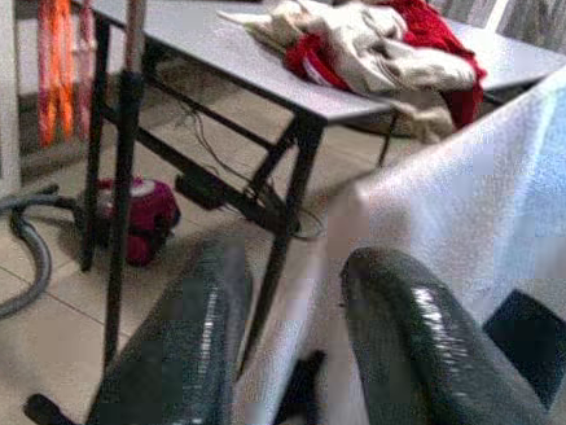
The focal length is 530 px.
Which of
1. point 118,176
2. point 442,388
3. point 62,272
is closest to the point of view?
point 442,388

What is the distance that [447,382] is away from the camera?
0.061 metres

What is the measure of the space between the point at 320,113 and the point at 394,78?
0.566ft

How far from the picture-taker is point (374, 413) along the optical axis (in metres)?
0.077

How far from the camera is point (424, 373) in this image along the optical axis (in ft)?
0.209

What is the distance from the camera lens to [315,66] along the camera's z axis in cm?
83.8

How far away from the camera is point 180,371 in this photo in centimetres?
6.0

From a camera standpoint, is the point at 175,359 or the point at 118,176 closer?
the point at 175,359

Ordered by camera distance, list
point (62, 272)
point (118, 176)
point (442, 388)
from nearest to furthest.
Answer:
1. point (442, 388)
2. point (118, 176)
3. point (62, 272)

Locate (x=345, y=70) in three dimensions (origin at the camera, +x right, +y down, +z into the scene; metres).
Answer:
(0.096, -0.222, 0.834)

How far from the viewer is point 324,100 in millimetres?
783

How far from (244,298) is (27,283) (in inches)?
48.84

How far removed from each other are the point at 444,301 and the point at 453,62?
843 mm

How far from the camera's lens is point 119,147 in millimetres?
663

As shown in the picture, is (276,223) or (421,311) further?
(276,223)

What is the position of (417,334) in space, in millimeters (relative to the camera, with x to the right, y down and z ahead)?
(17, 16, 69)

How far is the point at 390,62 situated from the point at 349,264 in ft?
2.581

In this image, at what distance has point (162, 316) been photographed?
0.069 m

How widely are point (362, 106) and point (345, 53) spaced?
0.093 m

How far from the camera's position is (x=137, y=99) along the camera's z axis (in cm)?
63.7

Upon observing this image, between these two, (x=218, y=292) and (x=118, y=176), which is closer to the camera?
(x=218, y=292)

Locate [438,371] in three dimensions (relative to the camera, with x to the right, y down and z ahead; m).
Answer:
(0.018, 0.019, 0.063)
